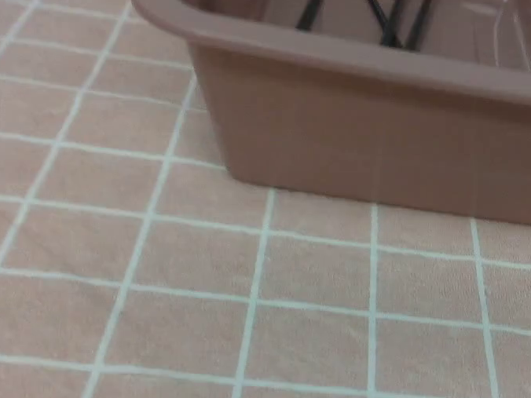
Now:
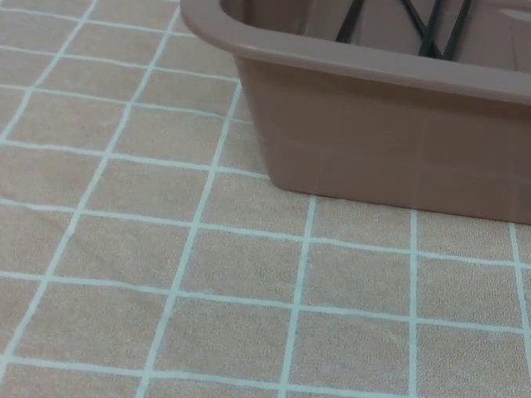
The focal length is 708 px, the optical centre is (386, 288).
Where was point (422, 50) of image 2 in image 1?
[383, 41]
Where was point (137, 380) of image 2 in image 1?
[87, 374]
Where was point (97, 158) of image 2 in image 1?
[46, 147]
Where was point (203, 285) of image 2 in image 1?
[157, 278]
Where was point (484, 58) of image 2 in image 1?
[445, 50]
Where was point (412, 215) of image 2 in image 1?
[373, 209]
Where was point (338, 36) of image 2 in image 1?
[299, 24]
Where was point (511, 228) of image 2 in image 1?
[472, 222]
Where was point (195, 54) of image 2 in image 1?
[152, 41]
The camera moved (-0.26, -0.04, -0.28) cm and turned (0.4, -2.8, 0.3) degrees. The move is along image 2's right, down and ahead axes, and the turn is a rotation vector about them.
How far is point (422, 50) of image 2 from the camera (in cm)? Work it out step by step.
In image 1: (383, 41)
Lens distortion: small
Without the rotation = (383, 41) rotated by (-0.4, 2.8, -0.3) degrees = (416, 46)
Shift in x = 416 - 422 = -6 px, too small to triangulate
Depth by eye ≈ 42.8 cm
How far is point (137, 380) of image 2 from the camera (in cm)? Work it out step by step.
In image 1: (87, 374)
Lens distortion: small
Without the rotation = (87, 374) rotated by (-0.4, 2.8, -0.3) degrees = (127, 379)
Shift in x = 127 - 137 = -10 px
Pixels from centre = 127 - 386 = -259 px
Depth = (focal length × move right - pixels from centre × move ahead) / shift = (708 × (-0.26) - (-259) × (-0.28)) / (-10) = (-184.08 - 72.52) / (-10) = -256.6 / (-10) = 25.7 cm
